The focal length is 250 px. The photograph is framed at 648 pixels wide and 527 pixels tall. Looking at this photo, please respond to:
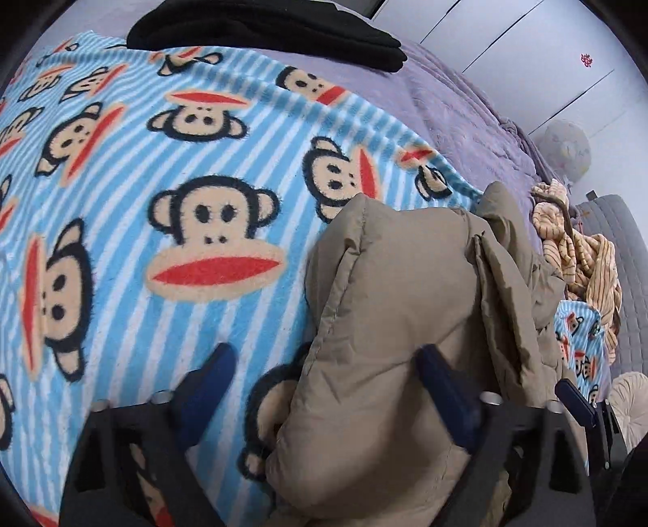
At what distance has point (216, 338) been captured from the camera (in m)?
0.108

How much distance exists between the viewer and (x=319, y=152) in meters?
0.185

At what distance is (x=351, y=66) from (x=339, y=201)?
0.321 meters

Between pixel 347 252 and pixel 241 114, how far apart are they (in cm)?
15.1

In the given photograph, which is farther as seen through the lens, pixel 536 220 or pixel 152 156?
pixel 536 220

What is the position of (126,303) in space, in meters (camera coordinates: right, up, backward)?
(-0.096, -0.013, -0.091)

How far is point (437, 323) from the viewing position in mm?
123

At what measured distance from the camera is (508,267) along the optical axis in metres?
0.146

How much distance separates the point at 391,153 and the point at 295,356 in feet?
0.643

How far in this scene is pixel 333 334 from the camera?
0.346 feet

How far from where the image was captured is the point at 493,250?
0.496ft

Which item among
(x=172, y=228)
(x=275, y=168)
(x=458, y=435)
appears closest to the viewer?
(x=458, y=435)

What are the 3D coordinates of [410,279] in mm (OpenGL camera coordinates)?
(42, -1, -120)

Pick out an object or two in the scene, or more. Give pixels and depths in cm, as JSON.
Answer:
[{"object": "monkey-print blanket", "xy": [161, 202], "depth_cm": 11.3}]

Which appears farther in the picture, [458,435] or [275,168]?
[275,168]

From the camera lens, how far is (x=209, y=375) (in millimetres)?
83

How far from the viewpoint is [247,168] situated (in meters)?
0.148

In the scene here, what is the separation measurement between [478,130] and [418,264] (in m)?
0.634
